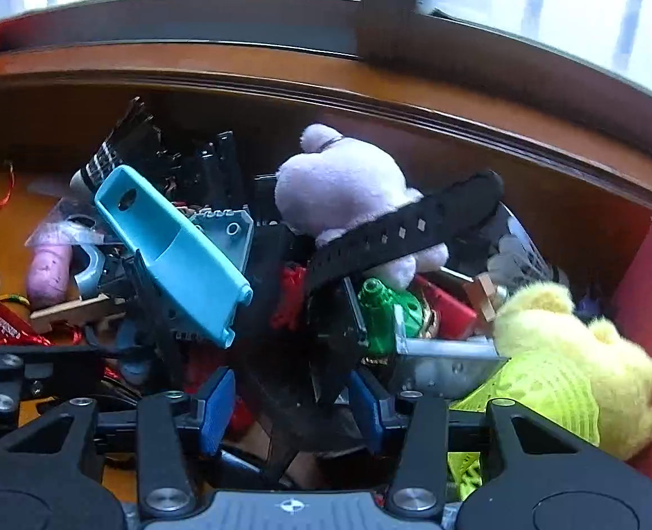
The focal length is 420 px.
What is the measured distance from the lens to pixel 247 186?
245mm

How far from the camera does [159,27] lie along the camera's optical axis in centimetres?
38.0

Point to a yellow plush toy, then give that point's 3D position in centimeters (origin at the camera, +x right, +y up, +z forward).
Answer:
(587, 350), at (11.6, -3.6, 15.8)

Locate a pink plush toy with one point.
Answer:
(346, 181)

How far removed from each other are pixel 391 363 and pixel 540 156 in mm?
167

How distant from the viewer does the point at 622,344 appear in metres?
0.160

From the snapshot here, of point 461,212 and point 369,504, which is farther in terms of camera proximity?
point 461,212

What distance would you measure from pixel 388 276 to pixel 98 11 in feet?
1.535

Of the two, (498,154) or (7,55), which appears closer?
(498,154)

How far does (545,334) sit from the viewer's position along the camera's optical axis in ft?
0.548

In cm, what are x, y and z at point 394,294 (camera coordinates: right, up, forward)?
(3.2, -1.4, 19.6)

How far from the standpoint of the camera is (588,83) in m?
0.270

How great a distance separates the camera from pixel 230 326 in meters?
0.174

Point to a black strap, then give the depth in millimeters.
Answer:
(407, 233), 116 millimeters

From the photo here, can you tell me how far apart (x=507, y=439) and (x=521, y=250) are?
0.585 feet

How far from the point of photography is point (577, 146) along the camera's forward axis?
245 millimetres

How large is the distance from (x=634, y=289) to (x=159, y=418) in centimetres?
25.8

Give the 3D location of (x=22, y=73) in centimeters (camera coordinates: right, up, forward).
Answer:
(-30.1, 19.8, 31.1)

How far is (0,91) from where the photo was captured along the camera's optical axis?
317mm

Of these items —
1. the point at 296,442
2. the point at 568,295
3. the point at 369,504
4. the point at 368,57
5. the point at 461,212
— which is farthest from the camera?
the point at 368,57

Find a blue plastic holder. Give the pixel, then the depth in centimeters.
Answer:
(174, 253), 19.4 centimeters
